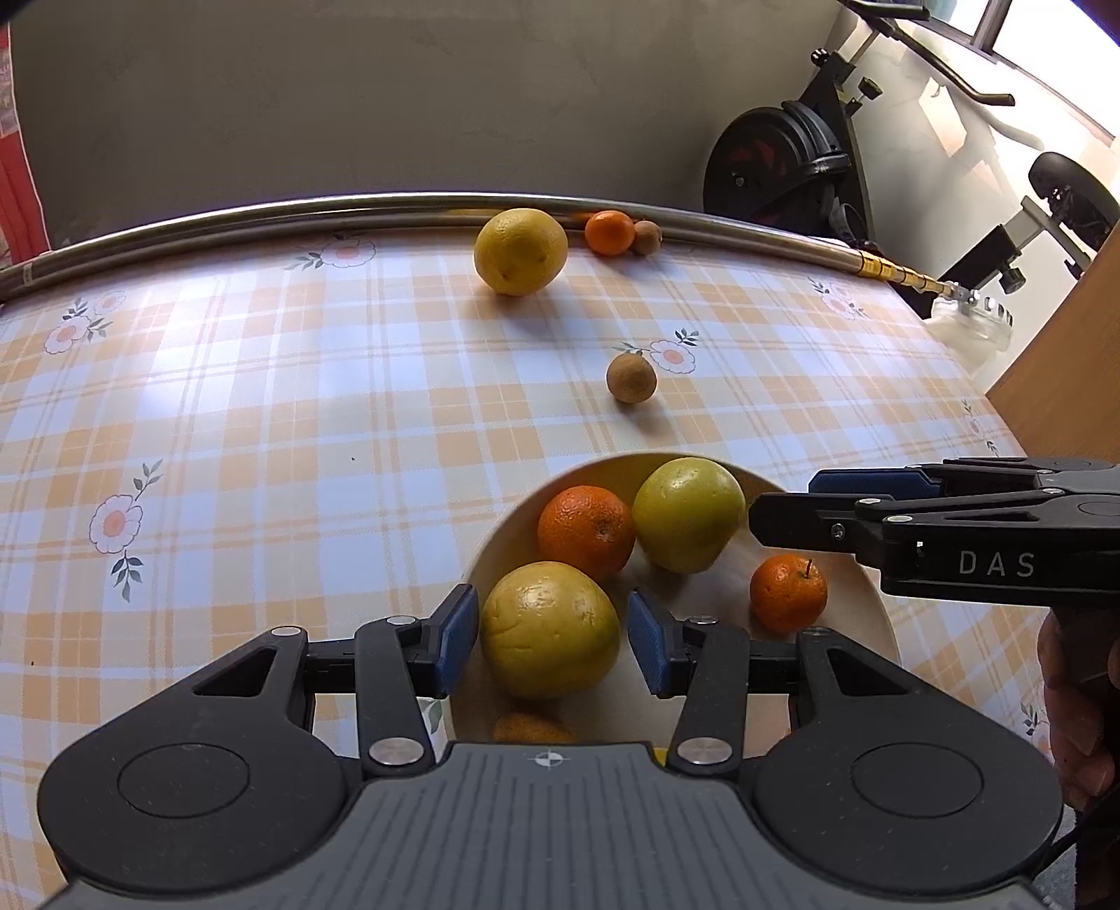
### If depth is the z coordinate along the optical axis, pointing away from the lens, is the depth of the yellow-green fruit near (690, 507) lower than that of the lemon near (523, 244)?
yes

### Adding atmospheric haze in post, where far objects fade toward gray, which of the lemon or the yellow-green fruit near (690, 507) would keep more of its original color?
the yellow-green fruit

